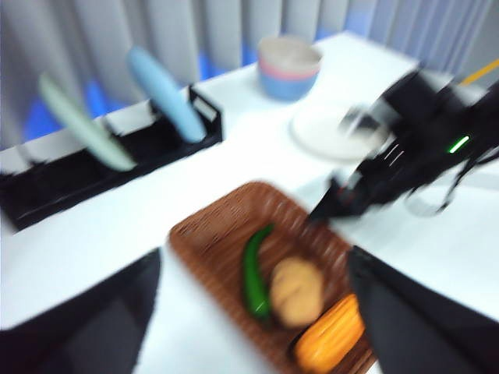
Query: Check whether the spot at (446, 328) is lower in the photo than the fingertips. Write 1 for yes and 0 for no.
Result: 1.
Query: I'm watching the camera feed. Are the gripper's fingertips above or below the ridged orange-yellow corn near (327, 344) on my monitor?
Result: In the 2D image, the gripper's fingertips are above the ridged orange-yellow corn near (327, 344).
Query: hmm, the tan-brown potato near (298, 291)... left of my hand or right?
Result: Right, as far as I can tell.
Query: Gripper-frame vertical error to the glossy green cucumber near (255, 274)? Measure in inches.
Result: The up/down move of the end effector in its own frame that lines it up with the glossy green cucumber near (255, 274) is 8.6 in down.
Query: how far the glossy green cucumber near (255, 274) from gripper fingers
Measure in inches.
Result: It's 14.9 in.
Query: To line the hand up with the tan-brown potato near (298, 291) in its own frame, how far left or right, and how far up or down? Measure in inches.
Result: To line the gripper up with the tan-brown potato near (298, 291) in its own frame, it should move 2.1 in to the right and 8.1 in down.
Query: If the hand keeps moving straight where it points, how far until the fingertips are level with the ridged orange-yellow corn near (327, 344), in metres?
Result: Roughly 0.201 m.
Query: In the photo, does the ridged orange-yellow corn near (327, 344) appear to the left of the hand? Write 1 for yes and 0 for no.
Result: 0
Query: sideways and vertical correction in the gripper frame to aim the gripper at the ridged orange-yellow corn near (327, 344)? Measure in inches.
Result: It's 3.2 in to the right and 9.4 in down in the gripper's frame.
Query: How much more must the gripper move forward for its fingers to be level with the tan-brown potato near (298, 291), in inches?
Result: Estimated 10.1 in.
